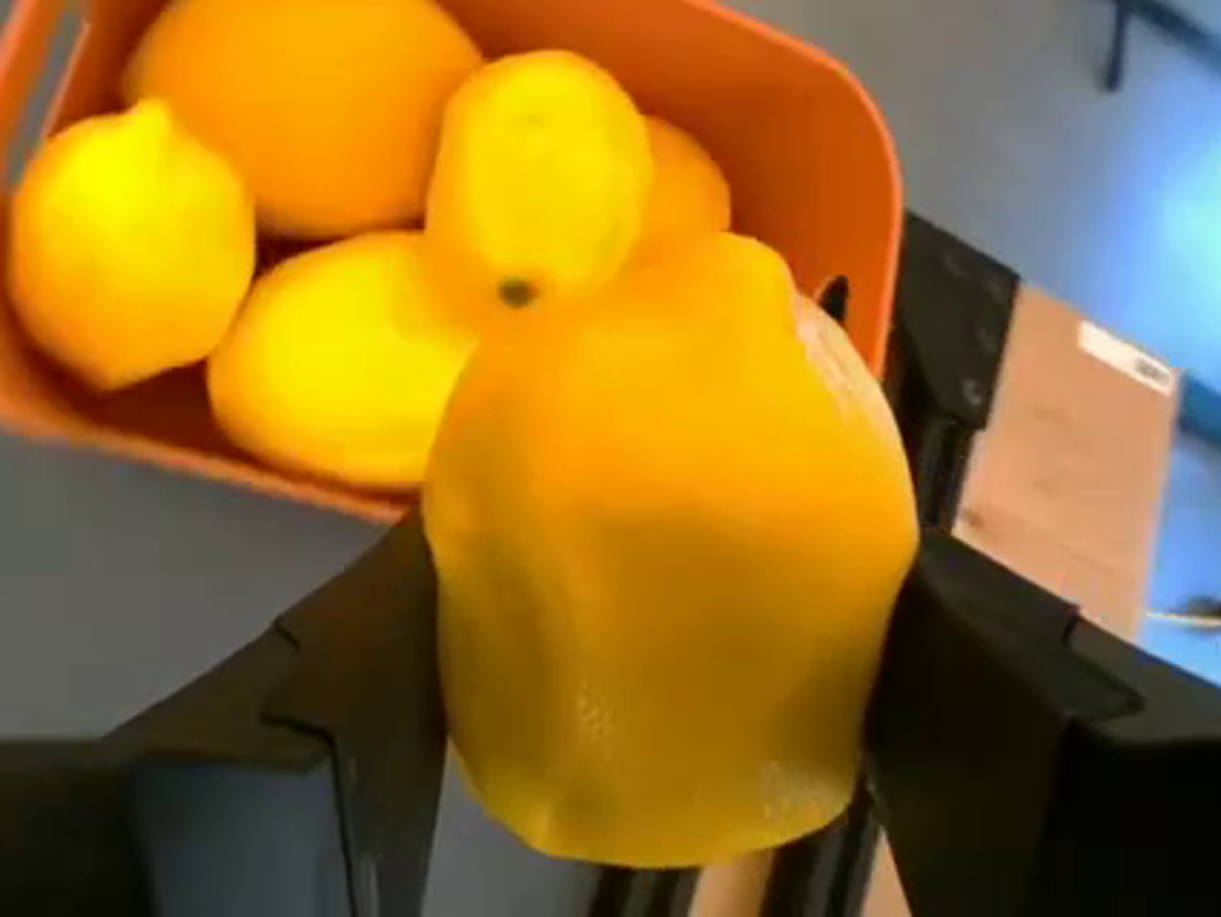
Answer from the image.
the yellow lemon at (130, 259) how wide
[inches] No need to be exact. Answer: Looks like 2in.
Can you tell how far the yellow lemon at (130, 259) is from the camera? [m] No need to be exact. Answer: Close to 0.19m.
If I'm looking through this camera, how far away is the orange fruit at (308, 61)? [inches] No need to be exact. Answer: It's roughly 8in from the lens.
